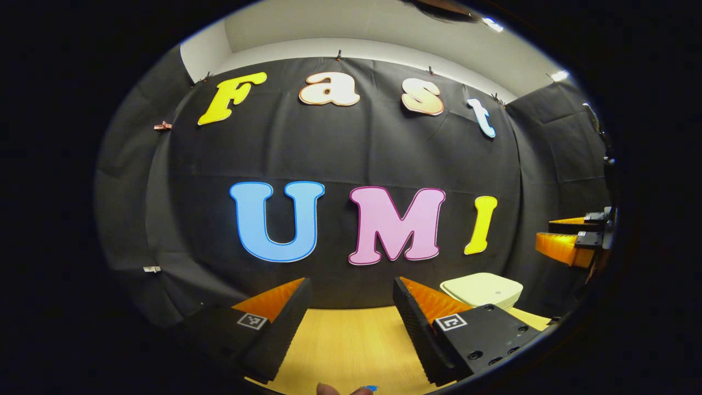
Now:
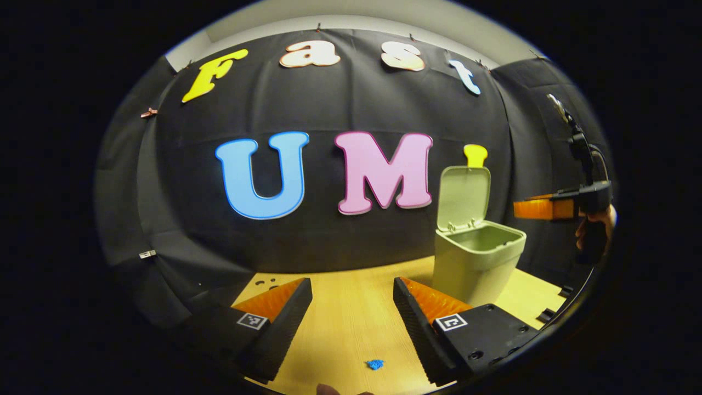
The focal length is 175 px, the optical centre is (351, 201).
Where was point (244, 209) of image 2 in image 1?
[256, 251]
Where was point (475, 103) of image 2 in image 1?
[489, 148]
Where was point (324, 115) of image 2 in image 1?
[341, 164]
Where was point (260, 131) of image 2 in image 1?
[276, 175]
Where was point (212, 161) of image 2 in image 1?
[226, 198]
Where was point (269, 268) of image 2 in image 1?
hidden
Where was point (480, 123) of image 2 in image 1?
[493, 171]
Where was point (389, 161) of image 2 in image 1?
[402, 217]
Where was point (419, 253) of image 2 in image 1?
hidden
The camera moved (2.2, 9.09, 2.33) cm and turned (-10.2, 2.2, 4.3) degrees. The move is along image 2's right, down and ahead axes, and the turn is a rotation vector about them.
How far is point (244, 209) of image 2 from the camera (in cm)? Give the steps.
In image 1: (256, 251)
Lens distortion: too large to triangulate
Depth by eye ≈ 51.6 cm
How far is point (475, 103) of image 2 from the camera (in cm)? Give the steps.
In image 1: (489, 148)
Lens distortion: too large to triangulate
Depth by eye ≈ 55.5 cm
